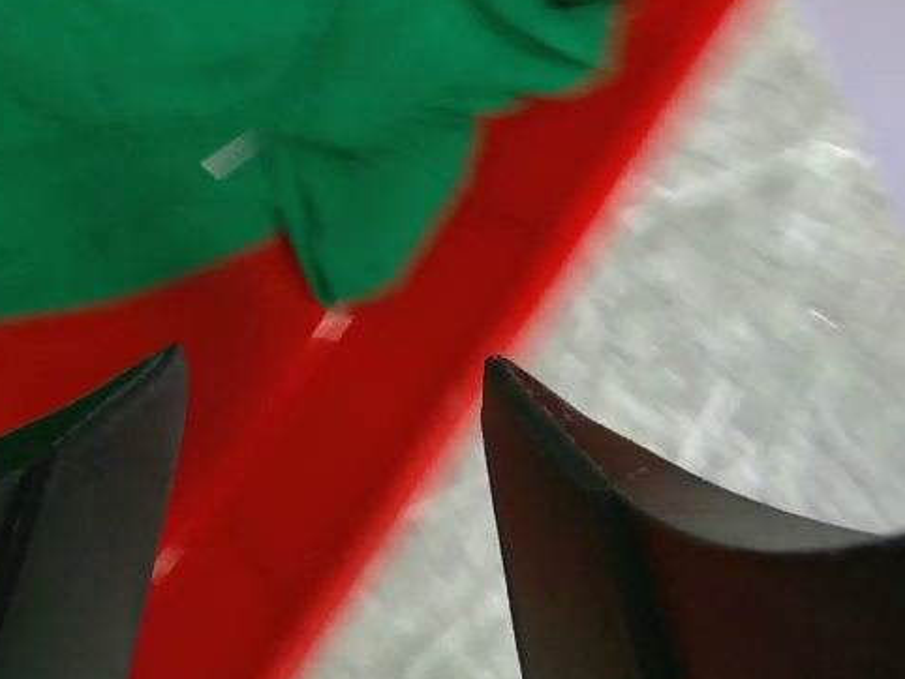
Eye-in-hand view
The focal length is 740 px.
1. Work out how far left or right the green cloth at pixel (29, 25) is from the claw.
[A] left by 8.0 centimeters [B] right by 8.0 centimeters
[A]
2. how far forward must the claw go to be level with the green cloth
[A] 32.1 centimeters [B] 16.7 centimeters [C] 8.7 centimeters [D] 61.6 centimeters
[C]
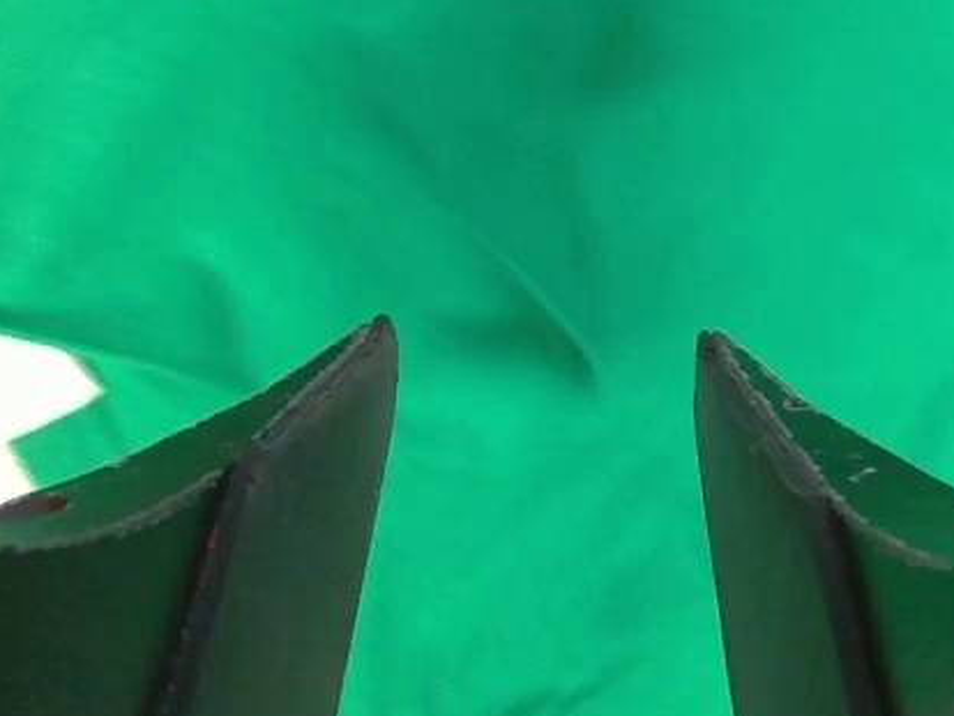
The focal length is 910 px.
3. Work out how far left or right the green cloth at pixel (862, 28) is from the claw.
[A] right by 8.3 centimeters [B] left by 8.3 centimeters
[A]
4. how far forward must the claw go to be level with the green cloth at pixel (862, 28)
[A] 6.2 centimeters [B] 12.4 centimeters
[B]
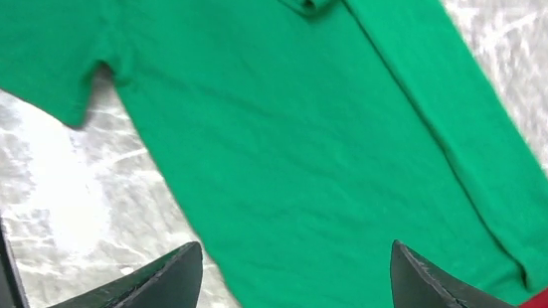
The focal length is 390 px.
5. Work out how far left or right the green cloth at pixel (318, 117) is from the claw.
Right by 1.4 centimeters.
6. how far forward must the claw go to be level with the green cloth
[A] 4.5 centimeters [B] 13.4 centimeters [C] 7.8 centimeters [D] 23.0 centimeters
[D]
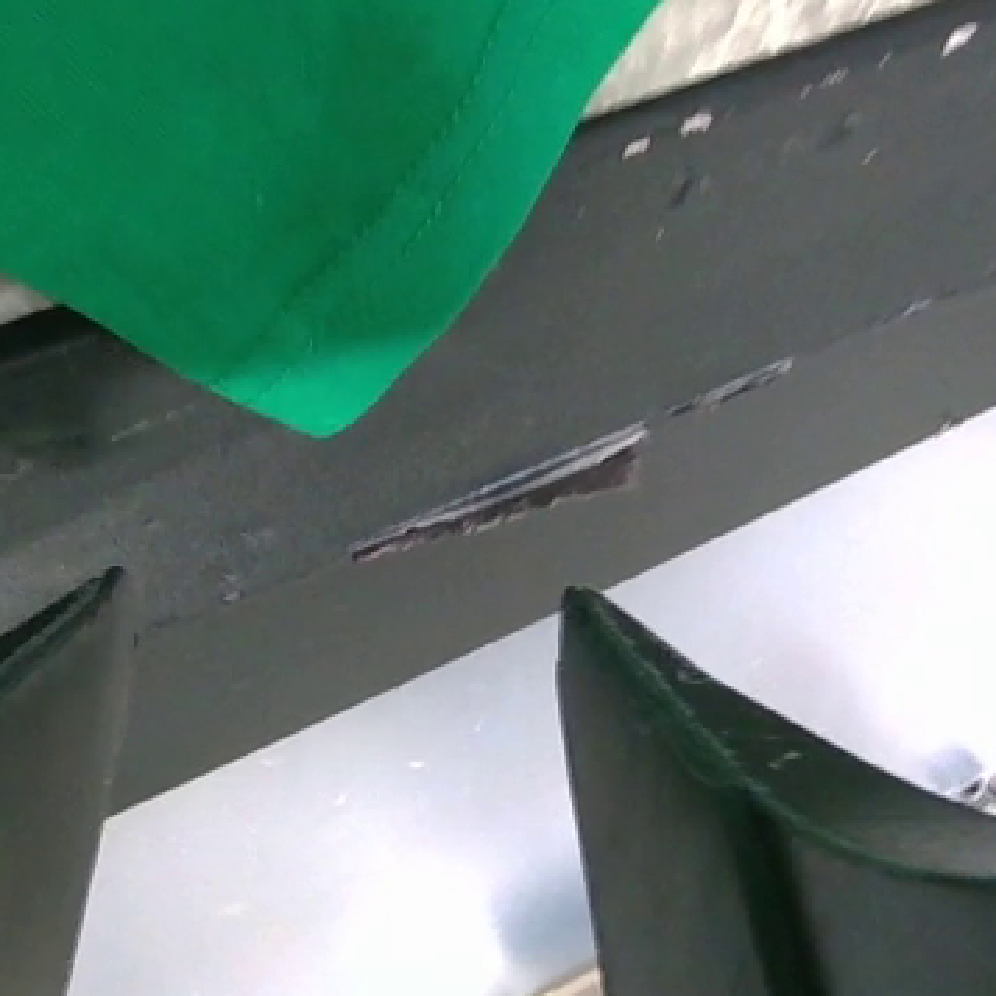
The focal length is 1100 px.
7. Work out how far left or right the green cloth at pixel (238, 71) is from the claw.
Left by 1.3 centimeters.
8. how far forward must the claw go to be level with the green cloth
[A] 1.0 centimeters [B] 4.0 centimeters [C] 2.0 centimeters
[B]
